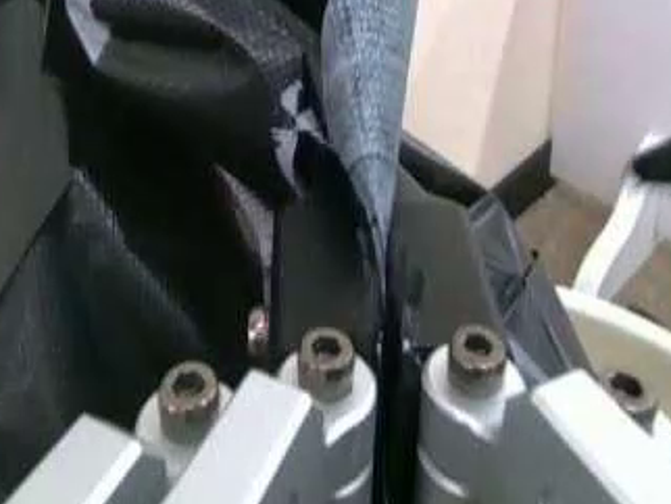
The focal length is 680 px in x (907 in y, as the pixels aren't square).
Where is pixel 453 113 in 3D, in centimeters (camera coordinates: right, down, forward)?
(11.4, -10.1, 65.6)

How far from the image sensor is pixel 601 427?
0.08 m

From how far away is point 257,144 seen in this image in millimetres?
138

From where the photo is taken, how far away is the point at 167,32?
0.15m

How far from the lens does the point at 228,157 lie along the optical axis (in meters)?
0.14

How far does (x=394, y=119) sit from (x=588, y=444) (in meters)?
0.06

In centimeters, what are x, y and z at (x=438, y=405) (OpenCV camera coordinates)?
(1.3, 1.5, 9.1)

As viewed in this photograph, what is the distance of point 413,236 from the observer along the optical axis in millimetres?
118

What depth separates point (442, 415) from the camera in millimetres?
90

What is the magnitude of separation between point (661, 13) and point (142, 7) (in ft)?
2.05

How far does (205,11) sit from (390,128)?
45 mm

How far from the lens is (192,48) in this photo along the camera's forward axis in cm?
14.4

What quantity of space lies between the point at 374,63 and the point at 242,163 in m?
0.03

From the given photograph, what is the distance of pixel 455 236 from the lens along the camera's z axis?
0.12 meters

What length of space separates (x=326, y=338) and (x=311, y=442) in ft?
0.05

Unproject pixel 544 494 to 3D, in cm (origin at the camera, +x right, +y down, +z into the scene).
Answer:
(2.4, 2.1, 8.1)

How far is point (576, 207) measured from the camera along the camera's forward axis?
77.6cm

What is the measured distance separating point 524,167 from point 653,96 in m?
0.15
